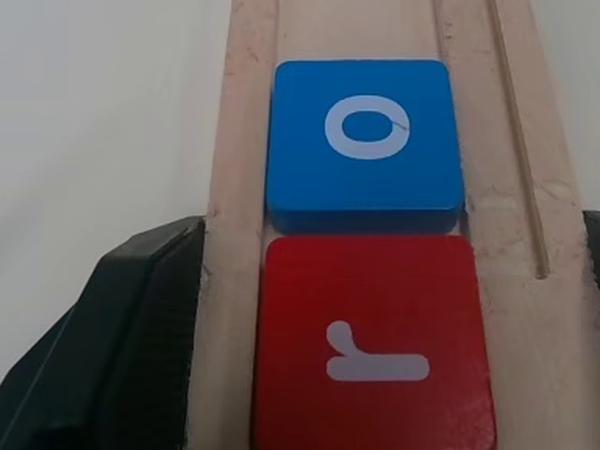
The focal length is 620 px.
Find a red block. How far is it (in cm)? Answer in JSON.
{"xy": [372, 371], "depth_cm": 8.3}
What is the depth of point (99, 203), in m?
0.107
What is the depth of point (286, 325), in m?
0.087
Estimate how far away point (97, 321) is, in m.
0.069
